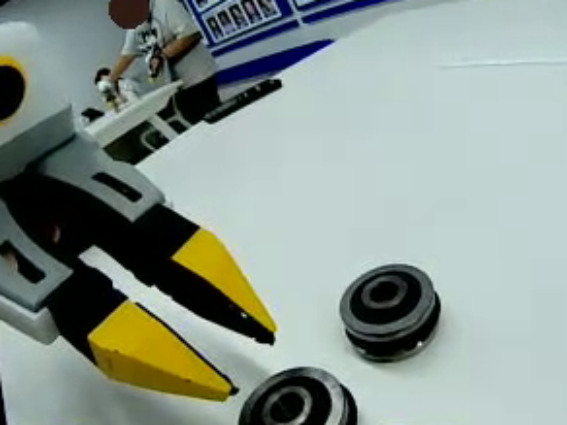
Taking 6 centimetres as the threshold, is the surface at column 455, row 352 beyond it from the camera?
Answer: yes
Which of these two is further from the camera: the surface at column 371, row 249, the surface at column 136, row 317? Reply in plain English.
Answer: I'd go with the surface at column 371, row 249.
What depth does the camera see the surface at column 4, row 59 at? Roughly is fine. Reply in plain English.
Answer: Estimated at 12 centimetres.
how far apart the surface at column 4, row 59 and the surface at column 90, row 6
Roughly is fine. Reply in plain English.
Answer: It comes to 479 centimetres.
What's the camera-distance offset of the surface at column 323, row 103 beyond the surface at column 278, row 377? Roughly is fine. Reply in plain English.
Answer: 37 centimetres more distance.
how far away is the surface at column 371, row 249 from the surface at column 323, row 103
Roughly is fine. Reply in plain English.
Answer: That's roughly 33 centimetres.
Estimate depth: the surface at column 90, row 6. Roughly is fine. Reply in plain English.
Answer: The surface at column 90, row 6 sits about 383 centimetres away.
